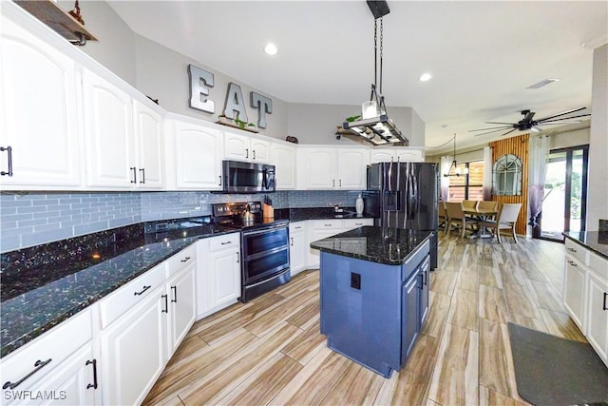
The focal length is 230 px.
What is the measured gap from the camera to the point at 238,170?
114 inches

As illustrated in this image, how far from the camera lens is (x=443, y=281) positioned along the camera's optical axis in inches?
132

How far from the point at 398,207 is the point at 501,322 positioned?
182 centimetres

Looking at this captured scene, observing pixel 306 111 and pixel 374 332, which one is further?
pixel 306 111

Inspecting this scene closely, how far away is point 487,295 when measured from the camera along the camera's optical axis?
2.92m

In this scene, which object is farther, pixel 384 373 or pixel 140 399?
pixel 384 373

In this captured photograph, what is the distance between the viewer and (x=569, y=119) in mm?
4402

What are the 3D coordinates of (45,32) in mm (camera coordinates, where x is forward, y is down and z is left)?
(1151, -836, 1272)

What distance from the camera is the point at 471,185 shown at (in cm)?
816

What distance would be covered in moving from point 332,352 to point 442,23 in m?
3.10

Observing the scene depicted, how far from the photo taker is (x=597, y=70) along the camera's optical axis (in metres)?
2.45

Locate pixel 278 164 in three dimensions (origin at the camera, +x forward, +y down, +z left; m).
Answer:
(3.57, -0.59, 0.38)

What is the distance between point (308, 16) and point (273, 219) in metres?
2.36

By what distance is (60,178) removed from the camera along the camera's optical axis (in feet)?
4.10

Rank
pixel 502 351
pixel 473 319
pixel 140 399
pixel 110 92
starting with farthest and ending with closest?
pixel 473 319
pixel 502 351
pixel 110 92
pixel 140 399

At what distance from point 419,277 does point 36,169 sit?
2.49 m

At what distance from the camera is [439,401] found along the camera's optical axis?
1469 millimetres

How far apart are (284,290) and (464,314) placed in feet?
6.69

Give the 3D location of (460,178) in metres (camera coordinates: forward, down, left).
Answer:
(8.53, -0.90, -5.69)

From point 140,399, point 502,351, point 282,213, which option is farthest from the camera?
point 282,213

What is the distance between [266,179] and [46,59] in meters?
2.23

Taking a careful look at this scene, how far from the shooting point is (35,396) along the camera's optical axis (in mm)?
794

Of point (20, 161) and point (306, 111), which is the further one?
point (306, 111)
